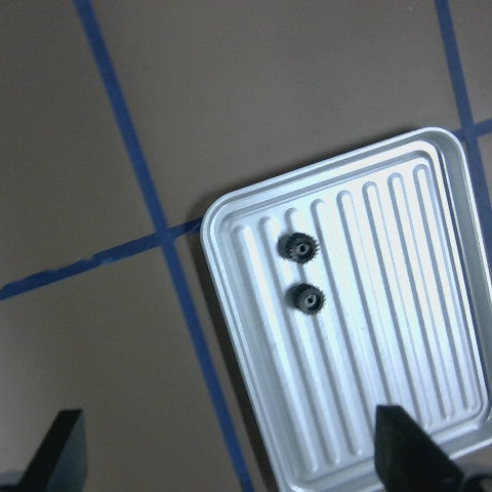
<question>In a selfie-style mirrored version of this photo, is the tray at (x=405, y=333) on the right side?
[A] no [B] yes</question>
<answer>[A] no</answer>
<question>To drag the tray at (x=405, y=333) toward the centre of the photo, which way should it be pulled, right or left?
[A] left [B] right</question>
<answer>[A] left</answer>
